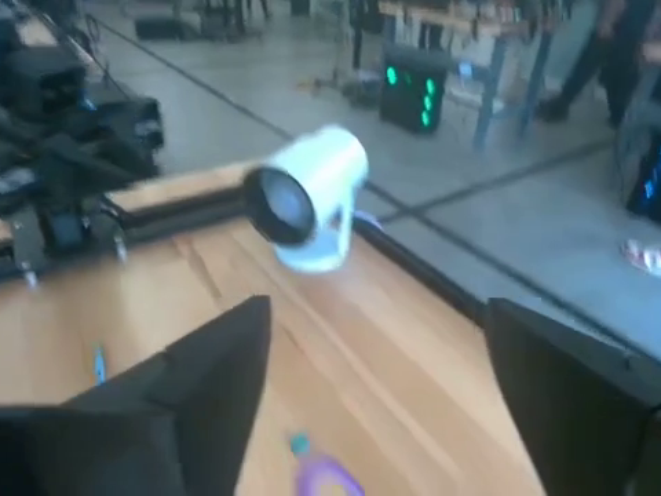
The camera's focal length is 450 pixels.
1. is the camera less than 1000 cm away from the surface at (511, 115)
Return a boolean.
True
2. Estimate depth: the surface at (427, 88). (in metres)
That's 3.528 m.
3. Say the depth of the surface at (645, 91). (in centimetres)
271.1 cm, roughly.
